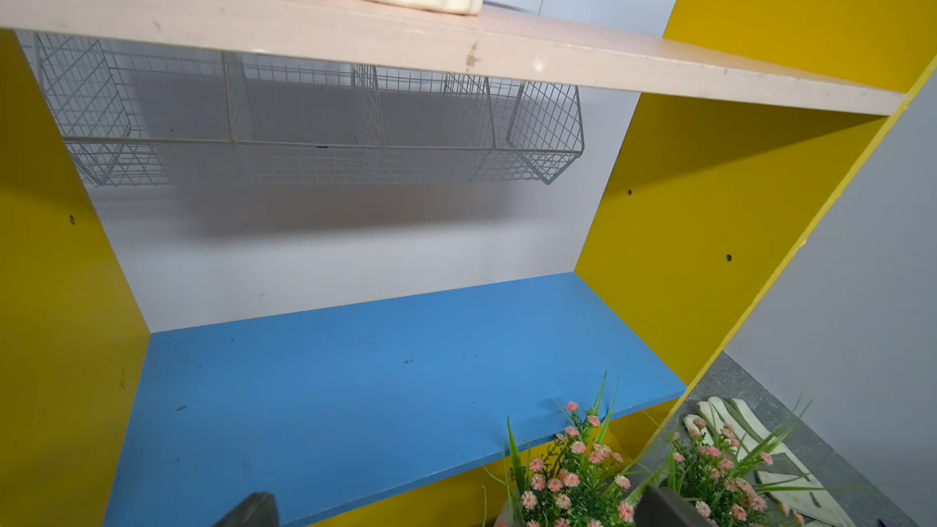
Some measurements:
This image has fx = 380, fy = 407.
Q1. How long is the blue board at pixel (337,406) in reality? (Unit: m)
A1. 0.484

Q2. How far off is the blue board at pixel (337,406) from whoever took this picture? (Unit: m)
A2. 0.318

